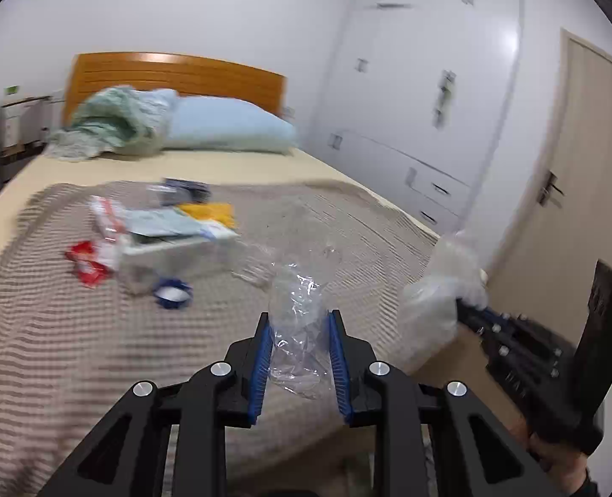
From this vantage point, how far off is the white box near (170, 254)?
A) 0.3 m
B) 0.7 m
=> A)
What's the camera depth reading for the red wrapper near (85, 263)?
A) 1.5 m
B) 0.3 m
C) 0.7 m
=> B)
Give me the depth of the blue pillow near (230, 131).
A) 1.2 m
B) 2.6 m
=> A)
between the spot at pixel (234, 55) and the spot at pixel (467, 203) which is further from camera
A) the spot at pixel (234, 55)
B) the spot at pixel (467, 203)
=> A)
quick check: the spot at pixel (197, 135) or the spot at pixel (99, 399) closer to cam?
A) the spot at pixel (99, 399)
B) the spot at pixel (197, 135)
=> A)
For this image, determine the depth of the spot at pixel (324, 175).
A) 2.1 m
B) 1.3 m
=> B)
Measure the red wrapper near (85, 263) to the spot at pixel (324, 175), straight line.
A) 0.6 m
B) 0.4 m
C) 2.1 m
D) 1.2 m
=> D)
